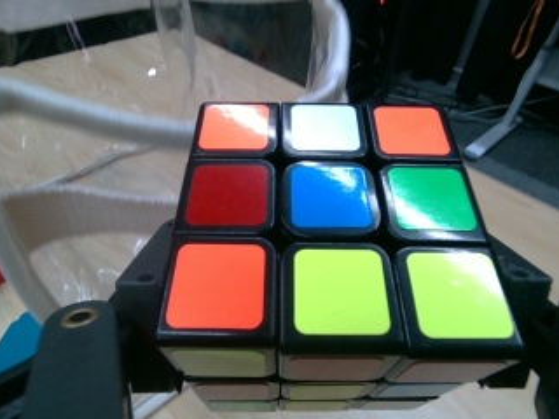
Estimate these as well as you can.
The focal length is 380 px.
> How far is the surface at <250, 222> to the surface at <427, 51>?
93.4 in
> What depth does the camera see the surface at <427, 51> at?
83.1 in
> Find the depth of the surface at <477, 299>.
2.4 in
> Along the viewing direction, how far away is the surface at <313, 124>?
3.4 in
